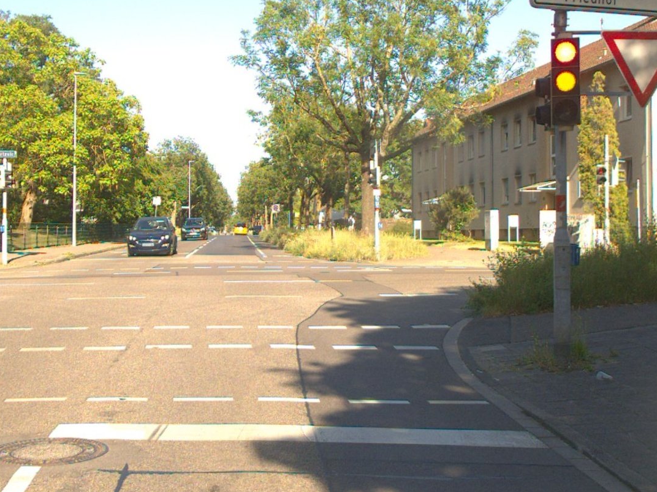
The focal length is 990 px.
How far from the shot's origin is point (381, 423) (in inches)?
291

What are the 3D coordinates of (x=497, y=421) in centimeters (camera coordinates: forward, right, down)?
(758, 126, 126)

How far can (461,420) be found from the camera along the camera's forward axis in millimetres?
7588

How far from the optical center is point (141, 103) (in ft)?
172

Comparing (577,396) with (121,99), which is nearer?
(577,396)

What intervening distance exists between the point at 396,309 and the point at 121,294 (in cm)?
616

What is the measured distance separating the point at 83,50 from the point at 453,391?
164 ft

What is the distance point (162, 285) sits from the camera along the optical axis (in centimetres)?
2132

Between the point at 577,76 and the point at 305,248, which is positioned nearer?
the point at 305,248

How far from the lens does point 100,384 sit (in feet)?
28.6

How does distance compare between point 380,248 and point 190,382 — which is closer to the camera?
point 190,382

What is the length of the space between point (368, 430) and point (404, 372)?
282cm

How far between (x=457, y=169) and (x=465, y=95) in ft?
78.4

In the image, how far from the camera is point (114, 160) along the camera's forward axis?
2216 inches

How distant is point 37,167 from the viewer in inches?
2100

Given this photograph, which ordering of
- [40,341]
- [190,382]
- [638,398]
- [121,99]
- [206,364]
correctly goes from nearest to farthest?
1. [638,398]
2. [190,382]
3. [206,364]
4. [40,341]
5. [121,99]

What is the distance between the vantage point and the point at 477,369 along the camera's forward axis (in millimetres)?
9988

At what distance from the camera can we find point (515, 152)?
52.1 m

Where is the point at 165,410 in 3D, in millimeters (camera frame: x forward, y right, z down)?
(7580, -1250, 1202)

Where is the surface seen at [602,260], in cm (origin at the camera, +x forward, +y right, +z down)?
(1478, 400, 20)

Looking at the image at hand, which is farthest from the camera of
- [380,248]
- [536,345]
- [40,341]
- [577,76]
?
[577,76]

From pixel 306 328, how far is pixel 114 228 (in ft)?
192

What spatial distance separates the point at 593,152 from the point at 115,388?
28.5 meters
